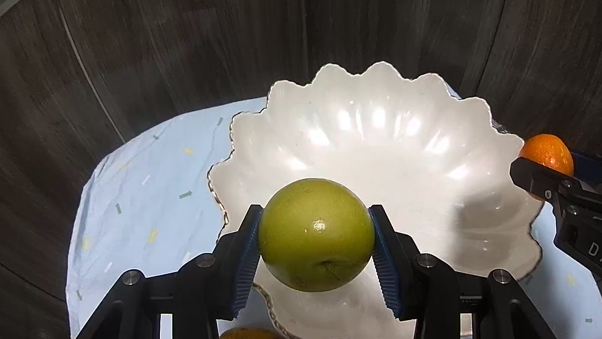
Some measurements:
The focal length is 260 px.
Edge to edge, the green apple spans 0.043 meters.
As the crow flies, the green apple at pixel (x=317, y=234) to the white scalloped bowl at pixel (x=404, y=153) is 0.216 meters.
